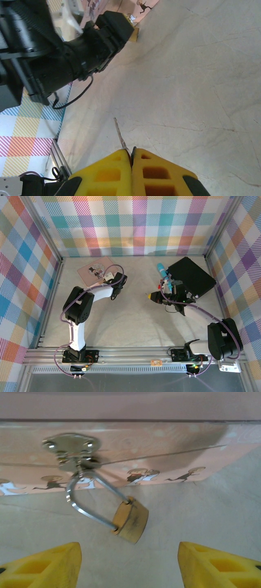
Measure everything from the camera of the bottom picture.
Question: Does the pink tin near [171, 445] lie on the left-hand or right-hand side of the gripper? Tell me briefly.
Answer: The pink tin near [171, 445] lies to the gripper's right.

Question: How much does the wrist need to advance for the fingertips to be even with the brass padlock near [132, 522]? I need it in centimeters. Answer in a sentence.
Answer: For the fingertips to be even with the brass padlock near [132, 522], the arm must advance 2.7 cm.

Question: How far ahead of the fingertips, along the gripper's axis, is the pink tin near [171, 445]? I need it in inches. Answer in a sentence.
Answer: Moving straight along its axis, the tool tip reaches the level of the pink tin near [171, 445] after 0.7 in.

